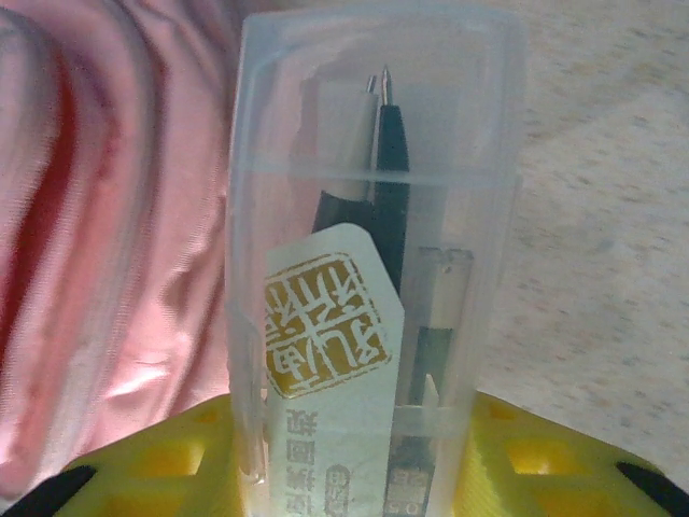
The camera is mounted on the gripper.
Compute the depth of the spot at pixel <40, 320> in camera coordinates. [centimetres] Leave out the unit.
18.9
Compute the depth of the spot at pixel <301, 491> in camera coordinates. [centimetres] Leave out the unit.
7.5
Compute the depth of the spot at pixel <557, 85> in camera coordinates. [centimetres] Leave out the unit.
17.3
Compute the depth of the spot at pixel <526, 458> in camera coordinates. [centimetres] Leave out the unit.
6.6
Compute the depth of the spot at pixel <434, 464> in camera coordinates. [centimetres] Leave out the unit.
6.2
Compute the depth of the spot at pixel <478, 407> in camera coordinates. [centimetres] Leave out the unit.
8.1
